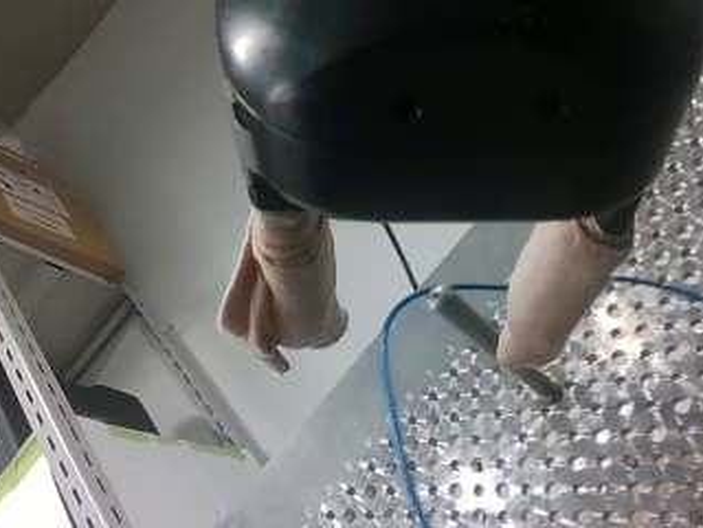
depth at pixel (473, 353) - 41.1 centimetres
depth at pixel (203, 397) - 141.6 centimetres
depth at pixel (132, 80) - 201.5 centimetres
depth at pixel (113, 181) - 186.8 centimetres
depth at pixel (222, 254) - 156.0 centimetres
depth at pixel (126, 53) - 209.5 centimetres
